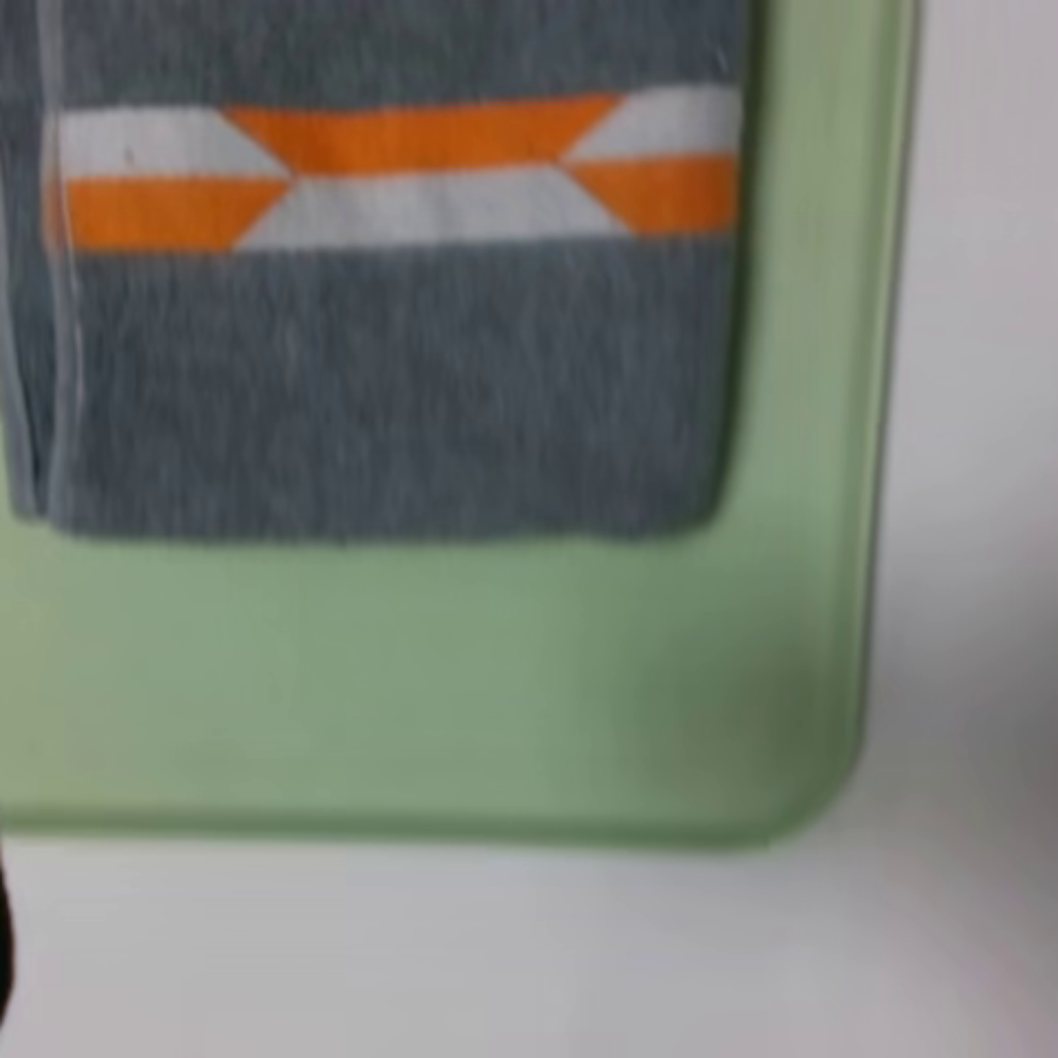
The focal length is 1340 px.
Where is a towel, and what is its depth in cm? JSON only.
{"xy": [386, 270], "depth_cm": 31.9}
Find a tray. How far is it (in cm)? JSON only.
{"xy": [523, 693], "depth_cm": 36.6}
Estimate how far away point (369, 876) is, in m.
0.378
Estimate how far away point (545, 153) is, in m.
0.314
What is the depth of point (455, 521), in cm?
33.3
